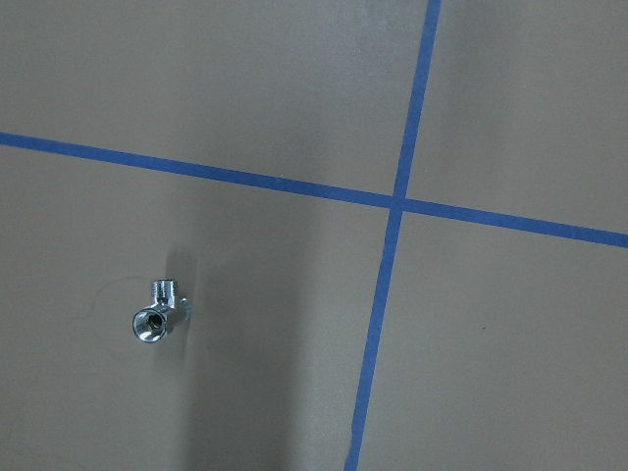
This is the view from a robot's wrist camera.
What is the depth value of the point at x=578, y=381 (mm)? 346 millimetres
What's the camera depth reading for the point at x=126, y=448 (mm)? 373 millimetres
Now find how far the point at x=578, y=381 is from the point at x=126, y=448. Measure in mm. 365 millimetres
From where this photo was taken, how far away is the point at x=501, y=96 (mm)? 344 millimetres
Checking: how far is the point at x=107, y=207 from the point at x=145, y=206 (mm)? 32 millimetres
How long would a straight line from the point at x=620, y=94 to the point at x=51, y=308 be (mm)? 479 millimetres
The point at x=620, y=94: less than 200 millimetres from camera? no
